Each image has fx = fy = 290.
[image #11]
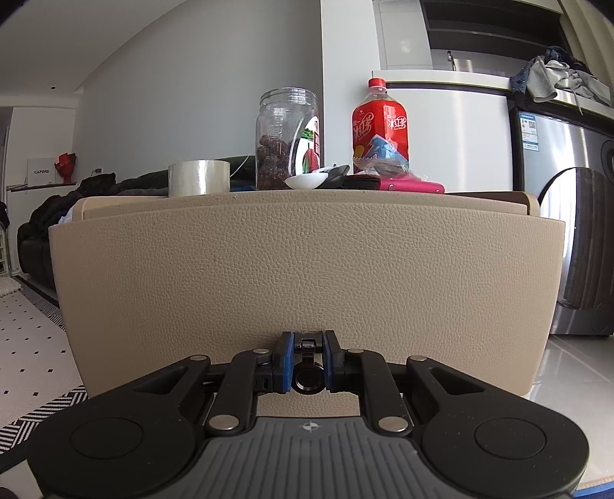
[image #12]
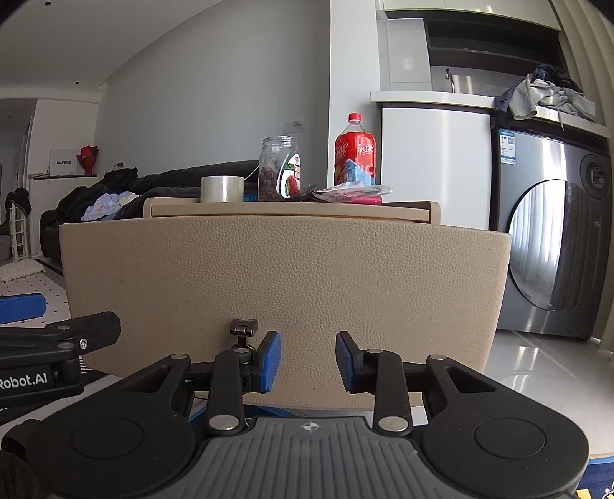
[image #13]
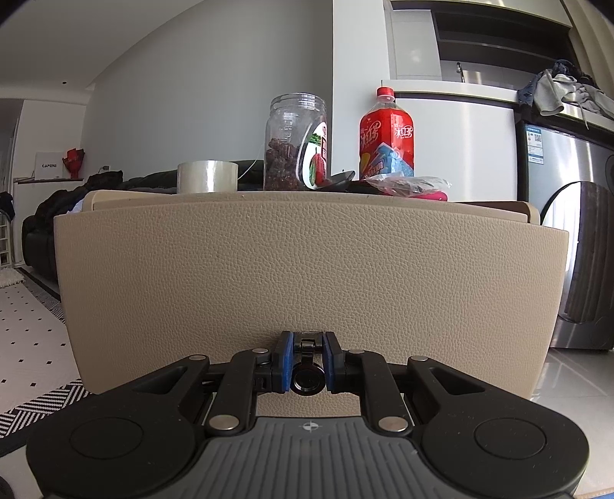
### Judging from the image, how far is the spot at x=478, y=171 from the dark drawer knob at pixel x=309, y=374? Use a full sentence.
The straight-line distance between the spot at x=478, y=171 and the dark drawer knob at pixel x=309, y=374 is 101 centimetres.

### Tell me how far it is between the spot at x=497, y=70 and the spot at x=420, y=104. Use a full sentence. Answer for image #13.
The 3D distance between the spot at x=497, y=70 and the spot at x=420, y=104 comes to 97 centimetres.

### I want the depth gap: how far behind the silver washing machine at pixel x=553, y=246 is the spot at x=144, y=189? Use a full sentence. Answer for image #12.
Compared with the silver washing machine at pixel x=553, y=246, the spot at x=144, y=189 is farther from the lens by 140 centimetres.

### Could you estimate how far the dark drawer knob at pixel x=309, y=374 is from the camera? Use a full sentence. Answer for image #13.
The dark drawer knob at pixel x=309, y=374 sits 13 centimetres from the camera.

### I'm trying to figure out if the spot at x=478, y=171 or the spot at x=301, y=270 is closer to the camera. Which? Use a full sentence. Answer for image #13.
Looking at the spot at x=478, y=171 and the spot at x=301, y=270, what sits nearer the lens is the spot at x=301, y=270.

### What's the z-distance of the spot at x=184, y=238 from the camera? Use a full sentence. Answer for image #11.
The depth of the spot at x=184, y=238 is 14 centimetres.

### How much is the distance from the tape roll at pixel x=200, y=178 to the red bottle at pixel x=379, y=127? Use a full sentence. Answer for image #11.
Measured point to point, the tape roll at pixel x=200, y=178 and the red bottle at pixel x=379, y=127 are 28 centimetres apart.

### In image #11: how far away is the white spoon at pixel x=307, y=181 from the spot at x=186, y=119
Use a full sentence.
The segment joining the spot at x=186, y=119 and the white spoon at pixel x=307, y=181 has a length of 230 centimetres.

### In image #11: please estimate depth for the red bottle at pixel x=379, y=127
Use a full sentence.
Judging by eye, the red bottle at pixel x=379, y=127 is 39 centimetres from the camera.

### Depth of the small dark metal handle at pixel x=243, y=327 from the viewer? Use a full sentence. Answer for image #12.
Relative to the camera, the small dark metal handle at pixel x=243, y=327 sits at a depth of 20 centimetres.

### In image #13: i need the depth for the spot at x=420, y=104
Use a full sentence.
The distance from the camera to the spot at x=420, y=104 is 86 centimetres.

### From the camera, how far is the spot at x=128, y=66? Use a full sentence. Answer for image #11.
The estimated depth of the spot at x=128, y=66 from the camera is 209 centimetres.

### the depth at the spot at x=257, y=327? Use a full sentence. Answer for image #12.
Relative to the camera, the spot at x=257, y=327 sits at a depth of 21 centimetres.

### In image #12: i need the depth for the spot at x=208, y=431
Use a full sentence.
In camera coordinates, the spot at x=208, y=431 has a depth of 5 centimetres.

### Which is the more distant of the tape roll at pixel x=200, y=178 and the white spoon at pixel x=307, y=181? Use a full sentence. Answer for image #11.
Between the white spoon at pixel x=307, y=181 and the tape roll at pixel x=200, y=178, the one that lies farther from the camera is the tape roll.

